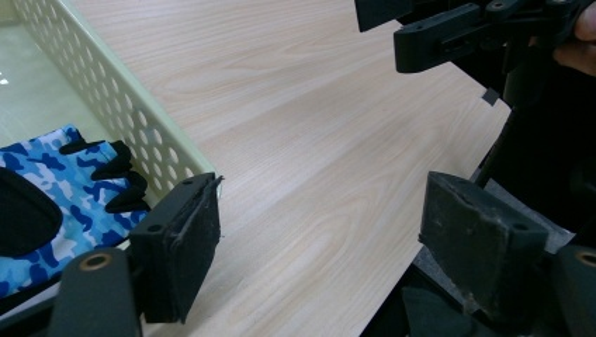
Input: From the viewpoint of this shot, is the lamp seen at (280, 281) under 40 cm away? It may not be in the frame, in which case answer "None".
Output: None
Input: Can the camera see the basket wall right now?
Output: yes
